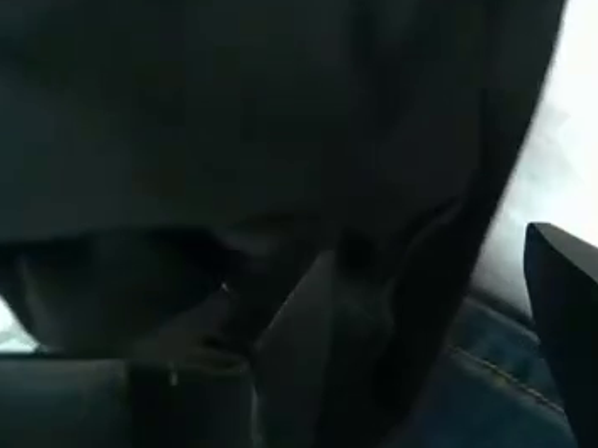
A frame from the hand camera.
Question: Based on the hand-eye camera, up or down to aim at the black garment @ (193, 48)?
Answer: Up.

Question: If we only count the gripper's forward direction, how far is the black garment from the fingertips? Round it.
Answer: About 6 cm.

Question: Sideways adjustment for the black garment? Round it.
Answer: Left 6 cm.

